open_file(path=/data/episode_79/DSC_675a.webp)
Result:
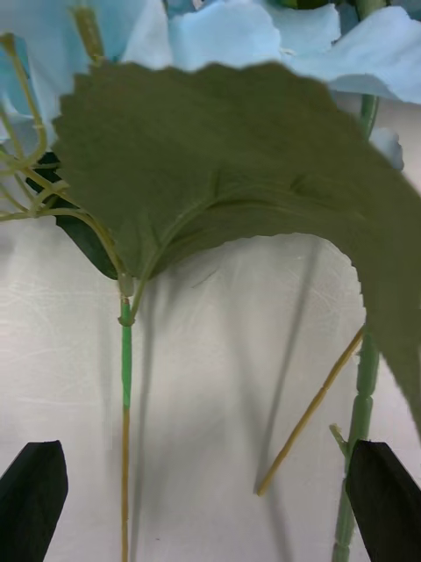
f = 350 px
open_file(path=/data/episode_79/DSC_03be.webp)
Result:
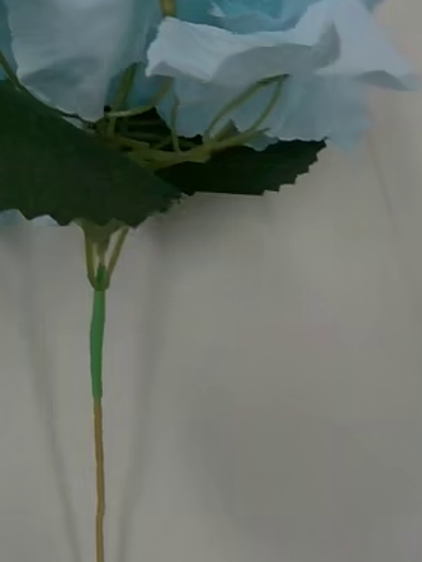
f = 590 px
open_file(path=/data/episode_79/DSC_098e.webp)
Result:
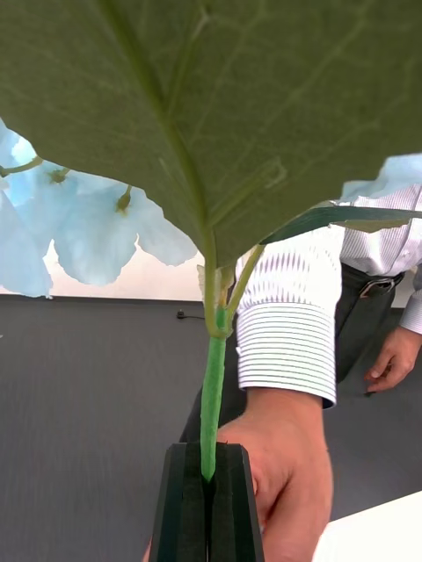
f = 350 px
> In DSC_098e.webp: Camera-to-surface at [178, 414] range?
~144.0 cm.
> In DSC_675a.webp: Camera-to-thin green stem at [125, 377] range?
~13.9 cm.
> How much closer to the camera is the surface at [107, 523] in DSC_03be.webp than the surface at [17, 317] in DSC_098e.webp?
143.5 cm.
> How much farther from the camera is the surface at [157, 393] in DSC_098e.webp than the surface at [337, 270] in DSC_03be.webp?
125.5 cm.
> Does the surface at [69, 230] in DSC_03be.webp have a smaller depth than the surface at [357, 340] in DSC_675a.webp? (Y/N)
N.
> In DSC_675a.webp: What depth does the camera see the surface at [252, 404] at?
~15.2 cm.
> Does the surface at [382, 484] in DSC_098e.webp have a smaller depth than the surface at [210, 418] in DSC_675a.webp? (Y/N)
N.
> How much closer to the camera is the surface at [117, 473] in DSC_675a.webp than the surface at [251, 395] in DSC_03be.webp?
10.1 cm.
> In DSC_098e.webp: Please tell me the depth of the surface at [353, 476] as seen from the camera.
~140.0 cm.
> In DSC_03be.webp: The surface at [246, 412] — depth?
~24.7 cm.
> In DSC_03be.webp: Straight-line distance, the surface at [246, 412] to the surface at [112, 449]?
~5.8 cm.
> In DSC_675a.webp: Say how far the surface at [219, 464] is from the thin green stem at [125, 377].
~5.8 cm.
